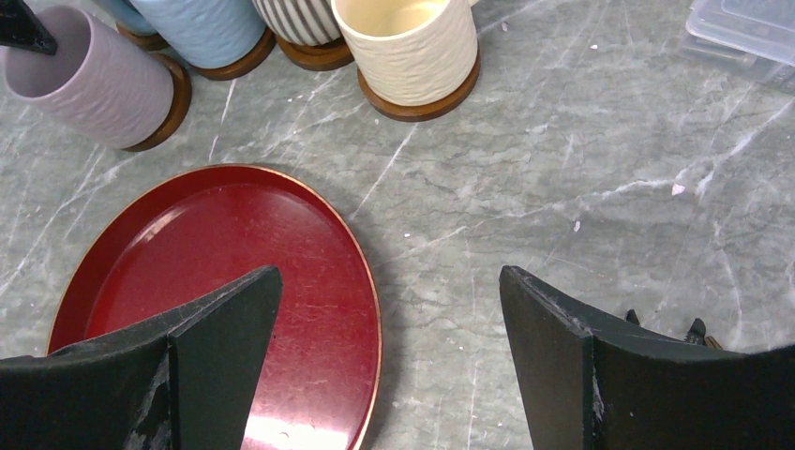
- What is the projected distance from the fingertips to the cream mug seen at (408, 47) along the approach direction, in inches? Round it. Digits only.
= 7
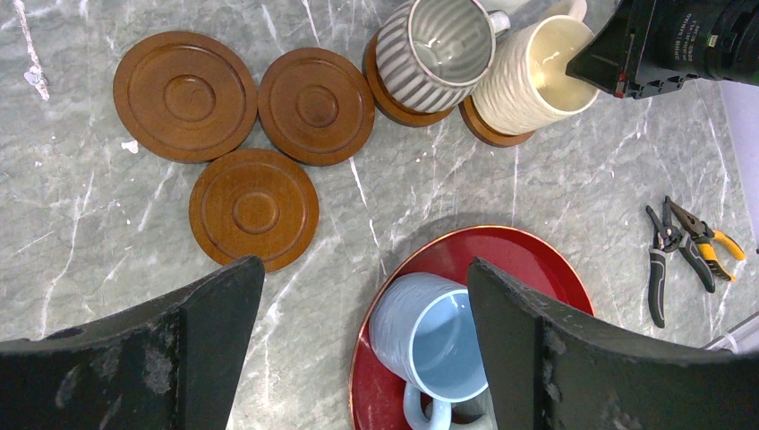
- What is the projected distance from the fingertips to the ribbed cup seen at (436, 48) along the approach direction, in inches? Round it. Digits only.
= 11
